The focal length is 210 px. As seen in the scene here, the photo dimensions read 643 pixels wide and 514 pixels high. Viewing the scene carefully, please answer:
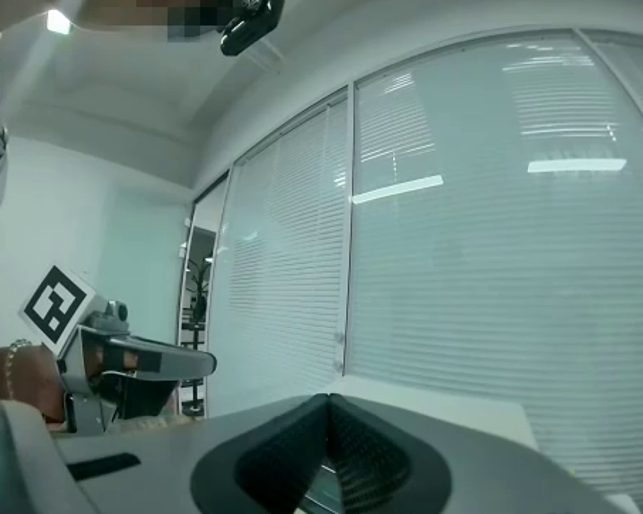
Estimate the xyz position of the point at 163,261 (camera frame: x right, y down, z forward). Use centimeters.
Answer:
(-152.1, 0.0, 182.7)

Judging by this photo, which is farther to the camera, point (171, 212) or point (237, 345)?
point (171, 212)

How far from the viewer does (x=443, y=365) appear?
450 mm

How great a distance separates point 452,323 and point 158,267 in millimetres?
2293

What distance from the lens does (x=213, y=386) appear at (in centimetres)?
110.7

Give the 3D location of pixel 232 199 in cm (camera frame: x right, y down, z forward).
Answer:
(-62.2, -41.5, 145.6)

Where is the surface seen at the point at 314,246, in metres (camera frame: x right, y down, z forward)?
(-0.028, -0.042, 0.845)

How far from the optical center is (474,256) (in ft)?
1.57

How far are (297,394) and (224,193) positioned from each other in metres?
1.41

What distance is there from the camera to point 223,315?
117.5 cm

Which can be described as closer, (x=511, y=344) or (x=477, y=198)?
(x=511, y=344)

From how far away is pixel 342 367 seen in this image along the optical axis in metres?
0.62

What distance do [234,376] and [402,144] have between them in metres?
1.30

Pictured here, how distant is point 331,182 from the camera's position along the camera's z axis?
2.886ft

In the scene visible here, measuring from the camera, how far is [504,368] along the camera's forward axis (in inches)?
14.14

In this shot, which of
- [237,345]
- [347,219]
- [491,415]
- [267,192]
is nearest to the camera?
[491,415]

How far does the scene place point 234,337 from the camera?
1.05 meters

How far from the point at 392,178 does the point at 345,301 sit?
0.44m

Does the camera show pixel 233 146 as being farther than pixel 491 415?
Yes

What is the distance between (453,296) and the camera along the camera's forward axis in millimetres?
488

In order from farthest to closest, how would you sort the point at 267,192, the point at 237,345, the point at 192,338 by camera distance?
the point at 192,338, the point at 267,192, the point at 237,345

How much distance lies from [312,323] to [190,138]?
2710 mm

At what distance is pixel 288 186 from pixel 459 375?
1031 mm
